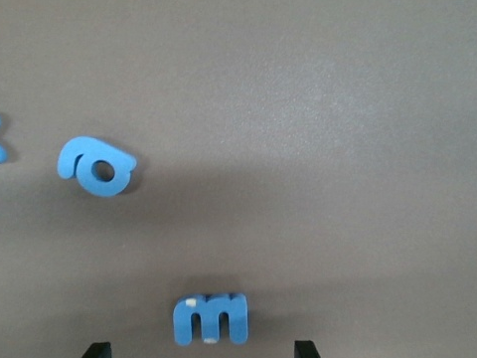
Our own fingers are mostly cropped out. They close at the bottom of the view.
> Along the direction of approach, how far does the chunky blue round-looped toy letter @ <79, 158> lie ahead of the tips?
Around 2.6 centimetres
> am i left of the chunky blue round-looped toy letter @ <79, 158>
No
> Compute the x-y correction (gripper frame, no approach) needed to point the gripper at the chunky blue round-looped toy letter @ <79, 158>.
5.9 centimetres to the left; 8.4 centimetres up
